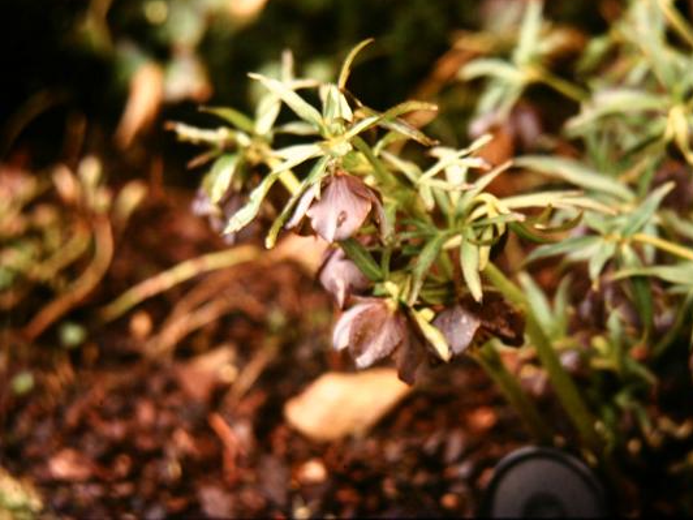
Depth to the rock at pixel (344,403), please. 0.798 meters
what is the distance from camera to the spot at (166,334) minus the distance to the spot at (601,245) 0.220 meters
For the spot at (119,372) and the spot at (30,60), whose distance to the camera is larger? The spot at (30,60)
Straight-line distance, the spot at (166,334) to the rock at pixel (344,403)? 0.144 meters
The spot at (119,372) and the spot at (30,60): distance? 0.275 meters
